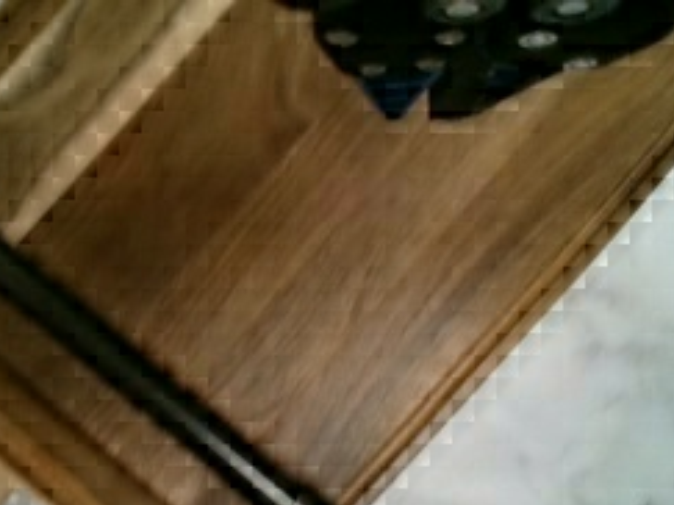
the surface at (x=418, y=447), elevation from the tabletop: 22 mm
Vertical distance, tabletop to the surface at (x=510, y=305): 15 mm
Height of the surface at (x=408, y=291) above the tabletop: 15 mm
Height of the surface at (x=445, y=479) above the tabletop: 0 mm
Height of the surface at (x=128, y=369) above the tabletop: 84 mm
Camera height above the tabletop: 447 mm
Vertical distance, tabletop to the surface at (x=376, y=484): 20 mm
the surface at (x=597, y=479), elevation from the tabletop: 0 mm
